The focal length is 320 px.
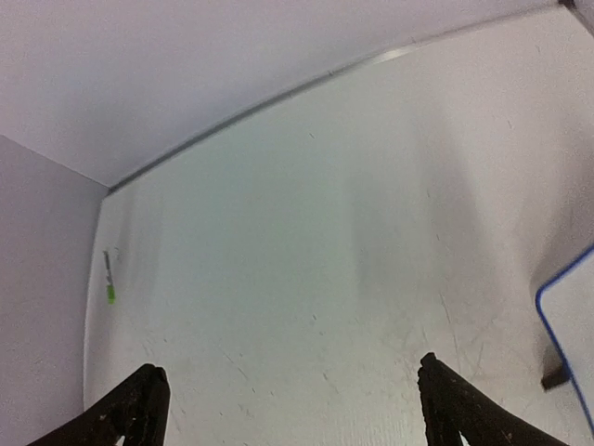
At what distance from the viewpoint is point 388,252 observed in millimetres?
335

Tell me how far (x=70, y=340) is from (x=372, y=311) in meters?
0.69

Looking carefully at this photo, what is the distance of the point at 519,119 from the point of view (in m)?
0.29

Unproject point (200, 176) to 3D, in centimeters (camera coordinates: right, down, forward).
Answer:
(-16.1, -8.3, 54.9)

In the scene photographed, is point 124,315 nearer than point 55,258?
Yes

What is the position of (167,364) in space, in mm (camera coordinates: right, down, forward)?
(-198, 228, 454)

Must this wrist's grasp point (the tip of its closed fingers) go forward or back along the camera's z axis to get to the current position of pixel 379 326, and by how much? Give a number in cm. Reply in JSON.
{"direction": "forward", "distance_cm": 22.0}

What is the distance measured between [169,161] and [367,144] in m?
0.42

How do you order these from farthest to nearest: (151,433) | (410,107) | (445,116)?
1. (410,107)
2. (445,116)
3. (151,433)

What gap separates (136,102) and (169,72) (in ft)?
0.35

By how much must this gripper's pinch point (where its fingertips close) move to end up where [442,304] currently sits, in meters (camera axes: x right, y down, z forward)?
(0.149, 0.030, 0.193)

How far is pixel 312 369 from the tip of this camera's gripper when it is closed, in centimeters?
26.9

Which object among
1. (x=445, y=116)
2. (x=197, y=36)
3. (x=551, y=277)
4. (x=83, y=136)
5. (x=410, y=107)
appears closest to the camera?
(x=551, y=277)

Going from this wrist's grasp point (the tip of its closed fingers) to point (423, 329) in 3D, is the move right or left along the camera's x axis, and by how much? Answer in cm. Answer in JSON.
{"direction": "right", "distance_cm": 13.1}

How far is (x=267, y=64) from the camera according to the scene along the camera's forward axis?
0.49 m

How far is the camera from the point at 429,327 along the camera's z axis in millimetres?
287

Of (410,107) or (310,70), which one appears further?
(310,70)

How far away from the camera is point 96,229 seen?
0.73 metres

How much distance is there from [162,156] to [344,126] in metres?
0.45

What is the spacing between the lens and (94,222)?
0.75 meters

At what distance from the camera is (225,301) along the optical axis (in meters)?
0.43

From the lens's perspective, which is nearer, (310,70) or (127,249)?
(310,70)

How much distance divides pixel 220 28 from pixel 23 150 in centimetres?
60.3

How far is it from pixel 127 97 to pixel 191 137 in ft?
0.56

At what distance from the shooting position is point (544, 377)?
208 millimetres

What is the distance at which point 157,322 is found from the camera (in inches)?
19.50

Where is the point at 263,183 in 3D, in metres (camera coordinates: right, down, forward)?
(-0.040, -0.057, 0.462)
